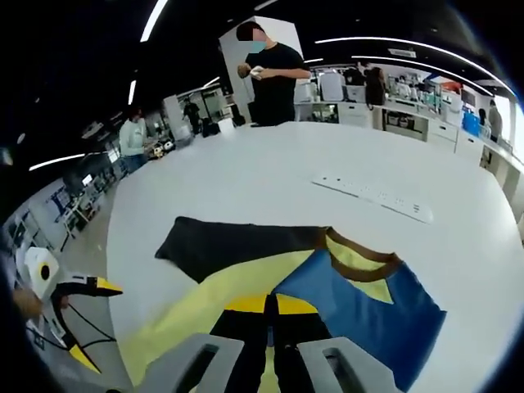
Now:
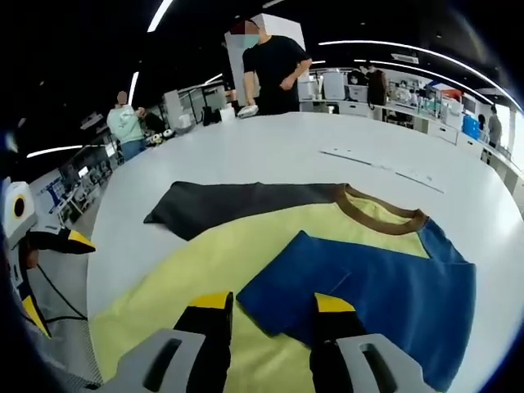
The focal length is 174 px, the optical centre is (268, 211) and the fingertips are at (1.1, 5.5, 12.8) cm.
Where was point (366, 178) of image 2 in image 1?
[351, 214]
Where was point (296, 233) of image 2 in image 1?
[280, 282]
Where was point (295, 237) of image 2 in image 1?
[277, 285]
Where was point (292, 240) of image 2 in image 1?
[275, 289]
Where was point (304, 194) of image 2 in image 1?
[290, 238]
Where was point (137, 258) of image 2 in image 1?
[154, 291]
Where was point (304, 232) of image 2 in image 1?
[286, 281]
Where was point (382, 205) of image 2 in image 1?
[358, 251]
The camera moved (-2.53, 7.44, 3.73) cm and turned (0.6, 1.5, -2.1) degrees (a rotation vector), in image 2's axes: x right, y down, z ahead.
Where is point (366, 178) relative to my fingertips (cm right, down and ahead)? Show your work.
Match in image 1: (351, 214)
Lens distortion: too large to triangulate
Depth ≈ 26.7 cm
Right of the camera ≈ 17.2 cm
Down from the camera ≈ -5.7 cm
Offset = (right, down, depth) − fingertips = (17.2, -5.7, 26.7) − (1.1, 5.5, 12.8) = (16.1, -11.2, 13.9) cm
Would the fingertips close on that exact spot? no
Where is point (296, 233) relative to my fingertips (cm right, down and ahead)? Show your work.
Match in image 1: (280, 282)
Lens distortion: too large to triangulate
Depth ≈ 18.9 cm
Right of the camera = (x − centre x) × depth ÷ focal length = (296 − 268) × 18.9 ÷ 174 = 3.0 cm
Down from the camera = (y − centre y) × depth ÷ focal length = (233 − 211) × 18.9 ÷ 174 = 2.4 cm
Offset = (right, down, depth) − fingertips = (3.0, 2.4, 18.9) − (1.1, 5.5, 12.8) = (1.9, -3.1, 6.1) cm
Would the fingertips close on that exact spot? no
